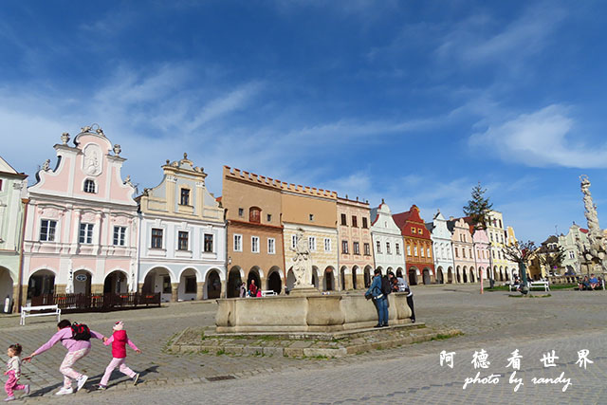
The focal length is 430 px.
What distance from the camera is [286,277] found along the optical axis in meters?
41.1

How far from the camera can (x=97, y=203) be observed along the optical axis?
95.2ft

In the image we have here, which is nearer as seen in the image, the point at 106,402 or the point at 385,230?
the point at 106,402

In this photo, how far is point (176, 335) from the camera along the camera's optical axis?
40.5 ft

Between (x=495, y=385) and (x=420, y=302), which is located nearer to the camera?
(x=495, y=385)

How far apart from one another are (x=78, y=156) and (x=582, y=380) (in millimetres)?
30537

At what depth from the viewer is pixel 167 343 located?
1112 cm

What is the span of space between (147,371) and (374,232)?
42359mm

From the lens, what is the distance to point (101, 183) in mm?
29719

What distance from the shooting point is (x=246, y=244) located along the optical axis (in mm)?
37344

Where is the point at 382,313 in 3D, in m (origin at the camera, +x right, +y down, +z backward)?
(2.04, 2.85, -10.95)

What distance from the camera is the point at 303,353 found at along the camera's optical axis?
29.0ft

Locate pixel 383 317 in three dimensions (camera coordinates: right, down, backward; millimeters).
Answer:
(2062, 2953, -10961)

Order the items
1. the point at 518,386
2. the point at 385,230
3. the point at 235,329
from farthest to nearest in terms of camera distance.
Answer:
the point at 385,230
the point at 235,329
the point at 518,386

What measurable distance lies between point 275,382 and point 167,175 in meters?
29.0

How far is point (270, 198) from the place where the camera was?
40312 mm

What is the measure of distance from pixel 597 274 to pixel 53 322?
41.8 metres

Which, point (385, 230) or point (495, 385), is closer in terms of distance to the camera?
point (495, 385)

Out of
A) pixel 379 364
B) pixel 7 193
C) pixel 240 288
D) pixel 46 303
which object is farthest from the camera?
pixel 240 288

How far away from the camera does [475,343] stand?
9781 millimetres

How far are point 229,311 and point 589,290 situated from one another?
30.8 m

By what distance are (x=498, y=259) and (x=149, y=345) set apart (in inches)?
2648

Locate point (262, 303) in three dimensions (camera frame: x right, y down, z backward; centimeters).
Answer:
(-102, 249, -1054)
